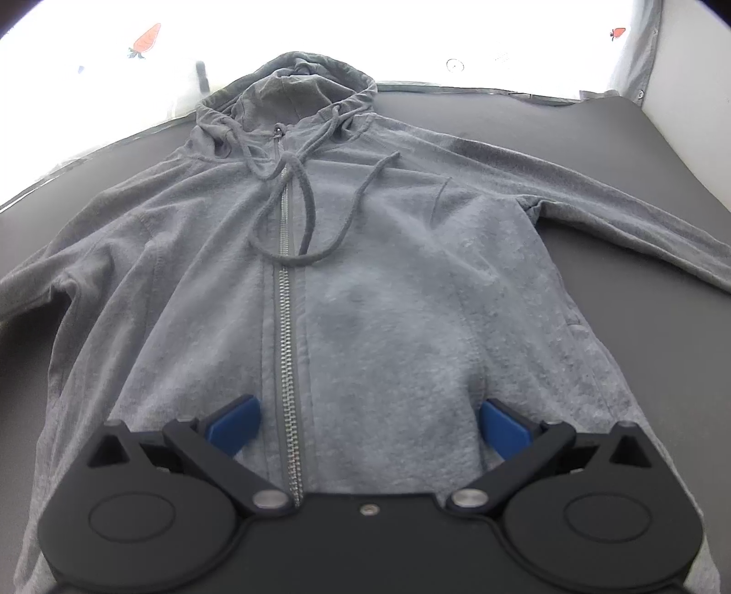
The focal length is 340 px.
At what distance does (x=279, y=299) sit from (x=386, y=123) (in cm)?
25.0

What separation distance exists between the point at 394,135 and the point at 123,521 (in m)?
0.352

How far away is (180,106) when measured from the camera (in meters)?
0.377

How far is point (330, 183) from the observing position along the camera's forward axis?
0.845 ft

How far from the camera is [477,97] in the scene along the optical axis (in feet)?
1.550

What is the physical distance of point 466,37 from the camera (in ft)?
1.195

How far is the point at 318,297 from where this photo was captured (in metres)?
0.185

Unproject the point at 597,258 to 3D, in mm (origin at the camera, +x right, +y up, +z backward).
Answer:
(183, 48, -229)

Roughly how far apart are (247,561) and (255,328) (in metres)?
0.141

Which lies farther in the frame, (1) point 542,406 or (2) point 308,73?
(2) point 308,73

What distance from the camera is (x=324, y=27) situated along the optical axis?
0.323 meters

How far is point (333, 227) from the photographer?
22.6 centimetres

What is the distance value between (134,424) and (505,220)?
0.257 meters

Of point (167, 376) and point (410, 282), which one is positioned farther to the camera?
point (410, 282)

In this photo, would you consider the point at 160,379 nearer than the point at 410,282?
Yes

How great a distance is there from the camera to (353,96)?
13.85 inches

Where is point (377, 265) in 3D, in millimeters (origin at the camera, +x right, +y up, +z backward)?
(3, 31, -202)

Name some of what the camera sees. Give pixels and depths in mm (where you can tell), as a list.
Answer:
- grey zip-front hooded sweatshirt [388,298]: 186 mm
- dark grey tabletop [639,138]
